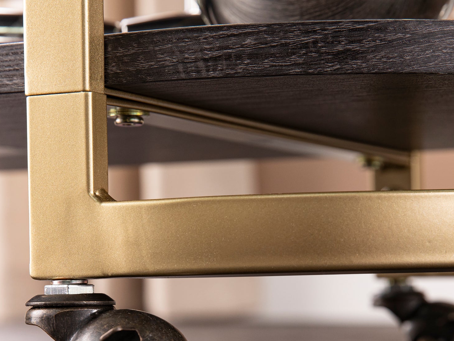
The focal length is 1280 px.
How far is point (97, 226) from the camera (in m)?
0.44
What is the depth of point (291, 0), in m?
0.48
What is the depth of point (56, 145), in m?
0.44
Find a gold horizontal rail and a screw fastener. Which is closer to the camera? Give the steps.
Gold horizontal rail: at (252, 126), depth ≈ 54.1 cm
Screw fastener: at (126, 116), depth ≈ 48.8 cm
Compare the depths: 48.8 < 54.1
Closer to the camera: screw fastener
